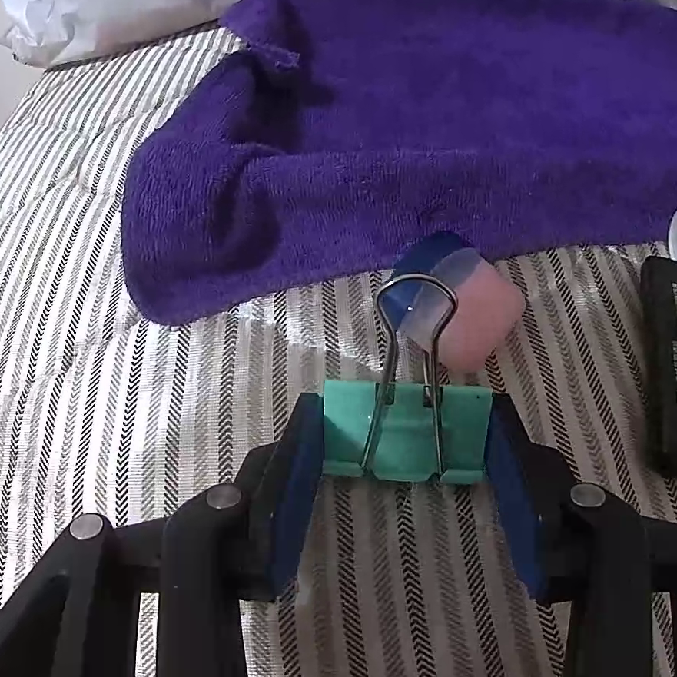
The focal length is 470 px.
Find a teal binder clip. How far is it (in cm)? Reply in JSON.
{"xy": [387, 430], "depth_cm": 11.1}
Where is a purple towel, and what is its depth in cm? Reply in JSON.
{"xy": [387, 107], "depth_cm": 20.8}
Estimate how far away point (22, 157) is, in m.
0.196
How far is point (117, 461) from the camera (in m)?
0.112
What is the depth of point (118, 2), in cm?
22.4
